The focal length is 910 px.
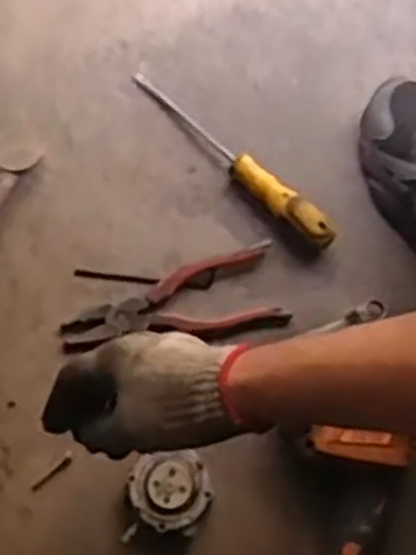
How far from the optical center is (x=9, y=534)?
73.4 centimetres

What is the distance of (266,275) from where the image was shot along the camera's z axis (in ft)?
2.681

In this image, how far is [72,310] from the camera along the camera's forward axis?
0.802m

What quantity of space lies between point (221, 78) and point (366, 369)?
19.27 inches

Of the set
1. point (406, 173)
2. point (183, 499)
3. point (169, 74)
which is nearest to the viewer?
point (183, 499)

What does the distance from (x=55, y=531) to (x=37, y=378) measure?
130 millimetres

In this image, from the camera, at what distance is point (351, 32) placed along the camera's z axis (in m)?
0.938

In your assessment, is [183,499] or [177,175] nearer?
[183,499]

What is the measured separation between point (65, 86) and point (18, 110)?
0.054m

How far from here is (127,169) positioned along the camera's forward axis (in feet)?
2.782

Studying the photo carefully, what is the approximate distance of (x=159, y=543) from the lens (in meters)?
0.734

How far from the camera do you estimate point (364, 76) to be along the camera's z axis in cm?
90.5

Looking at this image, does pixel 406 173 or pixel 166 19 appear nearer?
pixel 406 173

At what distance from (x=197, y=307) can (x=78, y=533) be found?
0.706ft

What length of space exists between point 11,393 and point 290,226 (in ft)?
0.943

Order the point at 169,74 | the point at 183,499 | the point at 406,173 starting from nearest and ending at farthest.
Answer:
the point at 183,499, the point at 406,173, the point at 169,74

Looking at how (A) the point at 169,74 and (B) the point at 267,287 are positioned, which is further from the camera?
(A) the point at 169,74

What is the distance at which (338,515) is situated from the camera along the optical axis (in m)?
0.730

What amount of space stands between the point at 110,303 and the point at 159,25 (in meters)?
0.307

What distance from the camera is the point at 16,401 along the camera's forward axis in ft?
2.557

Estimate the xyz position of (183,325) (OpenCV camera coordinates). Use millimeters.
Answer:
(-22, 42, 793)

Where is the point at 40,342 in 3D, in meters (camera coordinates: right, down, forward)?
(-0.148, 0.057, 0.797)

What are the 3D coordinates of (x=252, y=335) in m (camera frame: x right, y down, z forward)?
(0.038, 0.050, 0.796)
